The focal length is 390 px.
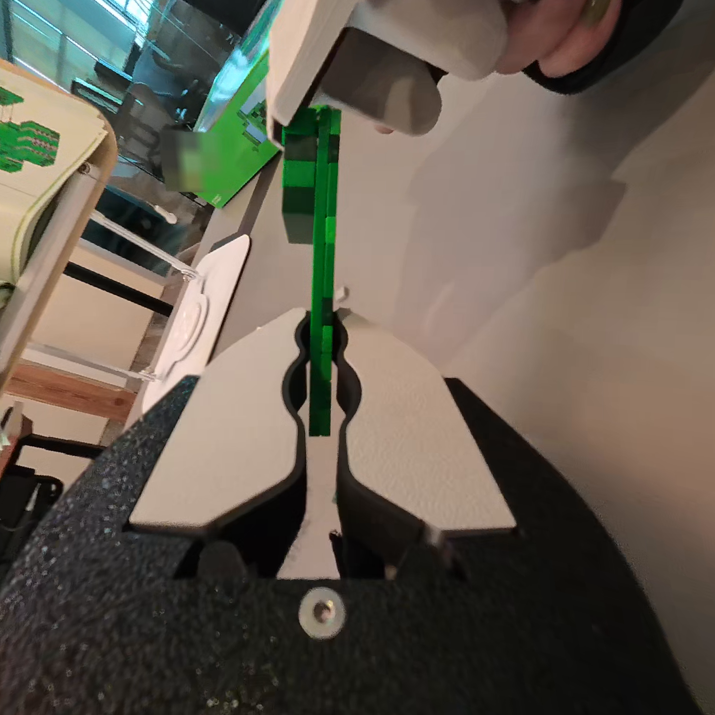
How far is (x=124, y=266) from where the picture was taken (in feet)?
10.925

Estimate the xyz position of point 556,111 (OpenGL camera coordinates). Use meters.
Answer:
(0.092, 0.117, -0.190)

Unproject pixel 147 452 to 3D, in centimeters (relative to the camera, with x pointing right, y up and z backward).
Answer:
(-4.1, -1.8, -7.3)

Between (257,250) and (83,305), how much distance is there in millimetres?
3576

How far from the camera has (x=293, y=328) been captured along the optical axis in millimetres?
112

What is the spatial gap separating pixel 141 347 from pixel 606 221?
3876 millimetres

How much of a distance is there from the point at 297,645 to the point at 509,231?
0.181 metres

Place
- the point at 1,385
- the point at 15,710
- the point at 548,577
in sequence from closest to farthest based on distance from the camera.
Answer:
1. the point at 15,710
2. the point at 548,577
3. the point at 1,385

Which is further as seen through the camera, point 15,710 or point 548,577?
point 548,577

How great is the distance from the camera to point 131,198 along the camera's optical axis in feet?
11.160

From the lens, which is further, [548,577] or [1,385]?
[1,385]

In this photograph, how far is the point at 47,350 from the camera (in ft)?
9.316

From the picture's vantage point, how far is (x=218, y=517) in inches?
2.51

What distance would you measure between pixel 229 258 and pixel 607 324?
39.1cm

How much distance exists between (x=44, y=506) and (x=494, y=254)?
8.265 feet

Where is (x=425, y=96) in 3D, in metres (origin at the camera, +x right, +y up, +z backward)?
(0.025, 0.098, -0.146)

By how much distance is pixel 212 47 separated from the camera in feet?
9.517

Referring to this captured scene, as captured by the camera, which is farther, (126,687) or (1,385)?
(1,385)

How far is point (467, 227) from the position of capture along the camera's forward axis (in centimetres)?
20.3

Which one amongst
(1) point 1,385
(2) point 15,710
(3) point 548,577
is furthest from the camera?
(1) point 1,385

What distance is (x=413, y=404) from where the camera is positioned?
90 mm

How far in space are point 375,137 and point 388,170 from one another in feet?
0.171

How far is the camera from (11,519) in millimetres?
1256
